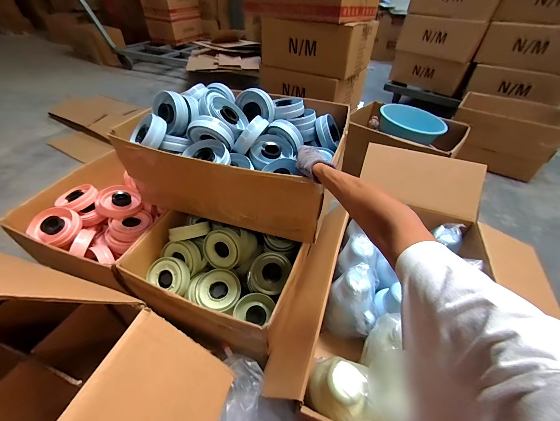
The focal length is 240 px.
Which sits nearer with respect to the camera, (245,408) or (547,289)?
(245,408)

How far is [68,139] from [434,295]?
2.683 metres

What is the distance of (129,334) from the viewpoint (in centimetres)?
39.5

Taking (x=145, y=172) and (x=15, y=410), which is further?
(x=145, y=172)

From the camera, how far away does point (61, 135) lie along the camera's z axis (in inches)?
77.48

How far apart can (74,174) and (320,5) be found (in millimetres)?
1417

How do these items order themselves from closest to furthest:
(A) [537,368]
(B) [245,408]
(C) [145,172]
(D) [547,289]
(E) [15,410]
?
(A) [537,368] < (E) [15,410] < (B) [245,408] < (C) [145,172] < (D) [547,289]

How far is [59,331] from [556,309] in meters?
1.302

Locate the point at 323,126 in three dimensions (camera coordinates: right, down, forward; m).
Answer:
(0.139, -0.270, 0.778)

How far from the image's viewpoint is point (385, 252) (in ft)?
1.076

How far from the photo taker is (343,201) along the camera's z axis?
1.400 feet

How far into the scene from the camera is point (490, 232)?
31.84 inches

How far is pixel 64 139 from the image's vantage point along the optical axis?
1980 mm

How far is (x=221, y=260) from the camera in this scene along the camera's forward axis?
782 mm

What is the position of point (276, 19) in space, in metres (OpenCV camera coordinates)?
(-0.019, -1.154, 1.460)

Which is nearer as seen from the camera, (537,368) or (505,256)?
(537,368)

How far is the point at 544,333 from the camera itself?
6.57 inches

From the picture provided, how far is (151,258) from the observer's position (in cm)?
75.6

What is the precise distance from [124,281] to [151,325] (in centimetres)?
31.3

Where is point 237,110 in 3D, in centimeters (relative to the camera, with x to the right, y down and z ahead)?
(-13.5, -31.9, 76.9)

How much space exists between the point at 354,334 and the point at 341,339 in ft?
0.268

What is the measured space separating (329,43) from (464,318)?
158.1 cm

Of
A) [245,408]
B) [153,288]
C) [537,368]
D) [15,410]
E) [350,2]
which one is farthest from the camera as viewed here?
[350,2]
